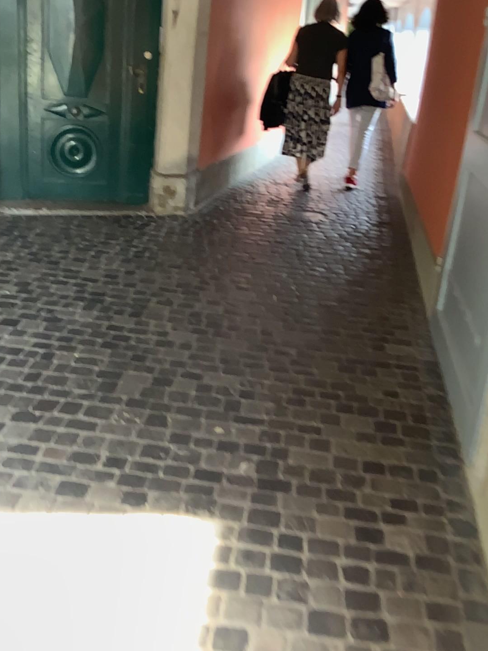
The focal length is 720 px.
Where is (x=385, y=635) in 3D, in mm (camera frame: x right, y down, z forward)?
(366, 797, 1897)

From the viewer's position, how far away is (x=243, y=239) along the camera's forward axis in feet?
15.8

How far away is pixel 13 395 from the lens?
110 inches

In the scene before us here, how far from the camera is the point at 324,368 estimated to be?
325 cm

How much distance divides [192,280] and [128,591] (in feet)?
7.72

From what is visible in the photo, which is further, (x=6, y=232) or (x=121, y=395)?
(x=6, y=232)

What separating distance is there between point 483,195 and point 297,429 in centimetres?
122

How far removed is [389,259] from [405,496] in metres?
2.46

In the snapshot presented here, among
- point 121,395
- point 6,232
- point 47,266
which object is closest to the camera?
point 121,395

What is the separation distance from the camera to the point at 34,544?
6.79 ft

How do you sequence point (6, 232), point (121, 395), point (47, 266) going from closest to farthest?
1. point (121, 395)
2. point (47, 266)
3. point (6, 232)

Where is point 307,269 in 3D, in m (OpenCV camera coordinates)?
(0.39, -0.34, 4.37)

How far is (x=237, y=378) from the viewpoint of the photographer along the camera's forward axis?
311 cm

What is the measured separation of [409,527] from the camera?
7.50ft

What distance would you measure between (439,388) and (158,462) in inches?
52.0

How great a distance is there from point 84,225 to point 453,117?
2583 millimetres

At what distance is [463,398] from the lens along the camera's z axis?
2776mm

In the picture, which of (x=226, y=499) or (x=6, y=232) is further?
(x=6, y=232)

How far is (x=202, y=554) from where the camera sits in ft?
6.91

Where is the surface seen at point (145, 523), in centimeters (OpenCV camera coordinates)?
(-29, 59, 219)

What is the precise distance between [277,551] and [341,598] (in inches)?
9.3

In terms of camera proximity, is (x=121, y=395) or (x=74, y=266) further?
(x=74, y=266)

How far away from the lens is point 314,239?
16.1ft
